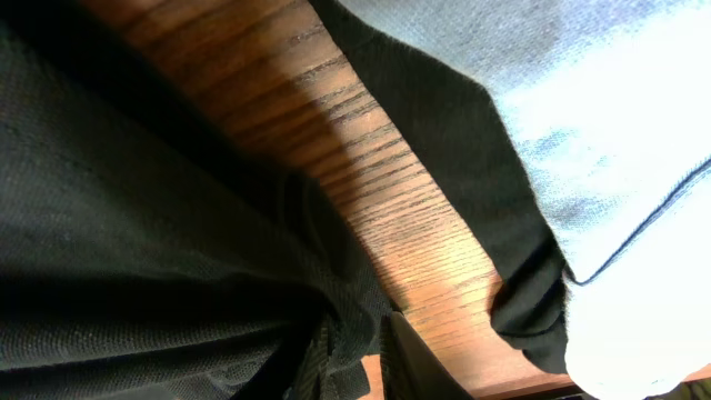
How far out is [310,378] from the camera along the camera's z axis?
75 millimetres

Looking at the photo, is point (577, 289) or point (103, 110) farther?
point (577, 289)

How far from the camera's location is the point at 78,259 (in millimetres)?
93

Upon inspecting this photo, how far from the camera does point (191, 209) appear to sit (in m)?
0.082

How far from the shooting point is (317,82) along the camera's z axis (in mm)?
75

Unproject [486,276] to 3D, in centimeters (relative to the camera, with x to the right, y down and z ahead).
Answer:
(5.2, 3.0, 13.9)

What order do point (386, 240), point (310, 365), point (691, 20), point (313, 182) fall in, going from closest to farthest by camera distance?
point (691, 20) < point (310, 365) < point (313, 182) < point (386, 240)

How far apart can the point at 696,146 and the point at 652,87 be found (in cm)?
2.2

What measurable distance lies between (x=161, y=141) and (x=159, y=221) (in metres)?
0.018

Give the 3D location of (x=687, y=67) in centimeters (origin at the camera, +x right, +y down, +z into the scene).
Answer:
(5.7, -2.2, 6.1)

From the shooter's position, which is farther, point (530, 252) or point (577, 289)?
point (530, 252)

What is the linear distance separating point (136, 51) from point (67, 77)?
0.013m

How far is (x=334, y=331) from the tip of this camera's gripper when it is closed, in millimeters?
18

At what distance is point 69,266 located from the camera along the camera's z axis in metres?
0.094

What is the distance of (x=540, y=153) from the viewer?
81mm

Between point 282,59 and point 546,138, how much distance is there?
0.192ft

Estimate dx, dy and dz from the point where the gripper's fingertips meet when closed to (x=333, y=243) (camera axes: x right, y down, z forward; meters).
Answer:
(-0.005, -0.022, 0.008)

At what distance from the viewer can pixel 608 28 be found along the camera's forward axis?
0.054 meters

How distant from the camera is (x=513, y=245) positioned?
12.0 centimetres

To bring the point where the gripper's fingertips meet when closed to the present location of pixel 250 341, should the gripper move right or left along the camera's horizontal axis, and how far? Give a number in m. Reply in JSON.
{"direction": "left", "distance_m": 0.033}

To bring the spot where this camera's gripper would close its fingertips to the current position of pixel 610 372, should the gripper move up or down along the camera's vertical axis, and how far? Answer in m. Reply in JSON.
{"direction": "down", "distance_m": 0.054}

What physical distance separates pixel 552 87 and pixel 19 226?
118mm

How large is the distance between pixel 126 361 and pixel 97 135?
0.080 m

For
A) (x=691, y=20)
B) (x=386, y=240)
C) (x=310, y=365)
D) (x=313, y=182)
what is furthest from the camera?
(x=386, y=240)

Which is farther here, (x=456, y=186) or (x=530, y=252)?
(x=530, y=252)

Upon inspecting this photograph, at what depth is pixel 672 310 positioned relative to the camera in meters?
0.119

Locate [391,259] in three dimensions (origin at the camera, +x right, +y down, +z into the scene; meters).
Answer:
(0.014, 0.021, 0.125)
